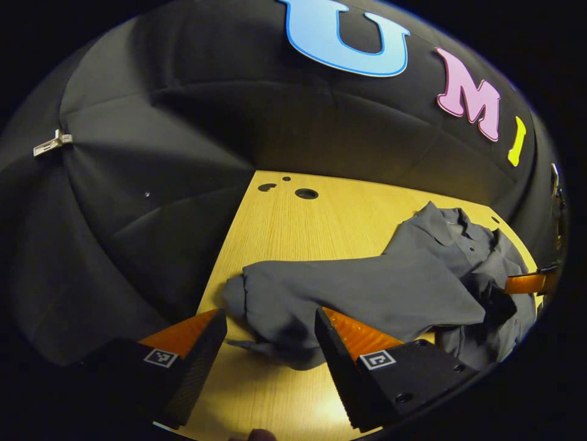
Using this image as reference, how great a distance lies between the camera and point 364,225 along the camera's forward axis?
38.4 centimetres

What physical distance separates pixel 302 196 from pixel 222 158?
24.1 centimetres

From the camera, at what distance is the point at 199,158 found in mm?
432

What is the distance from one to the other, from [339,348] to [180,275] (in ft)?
1.655

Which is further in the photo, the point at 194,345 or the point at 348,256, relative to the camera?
the point at 348,256

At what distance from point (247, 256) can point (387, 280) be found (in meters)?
0.208

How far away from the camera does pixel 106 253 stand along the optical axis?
27.1cm

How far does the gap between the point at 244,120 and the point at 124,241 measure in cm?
43.1

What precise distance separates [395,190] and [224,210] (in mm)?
529

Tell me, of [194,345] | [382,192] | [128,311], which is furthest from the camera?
[382,192]

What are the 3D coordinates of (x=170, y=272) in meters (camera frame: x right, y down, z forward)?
(-0.321, 0.156, 0.427)

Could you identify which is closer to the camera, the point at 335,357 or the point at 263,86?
the point at 335,357

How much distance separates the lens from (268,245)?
1.008 feet

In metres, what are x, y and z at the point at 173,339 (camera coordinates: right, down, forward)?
(-0.066, 0.077, 0.076)

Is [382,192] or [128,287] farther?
[382,192]

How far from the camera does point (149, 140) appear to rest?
319mm

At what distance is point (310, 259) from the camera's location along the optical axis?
0.957 feet

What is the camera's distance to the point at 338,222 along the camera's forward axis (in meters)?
0.388

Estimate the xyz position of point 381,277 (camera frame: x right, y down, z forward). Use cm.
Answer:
(12.8, 9.1, 24.9)

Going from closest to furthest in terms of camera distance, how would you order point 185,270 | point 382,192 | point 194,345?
point 194,345, point 185,270, point 382,192

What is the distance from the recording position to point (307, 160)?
0.518 metres

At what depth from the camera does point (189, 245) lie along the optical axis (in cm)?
47.6

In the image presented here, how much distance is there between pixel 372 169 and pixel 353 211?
20.0 cm
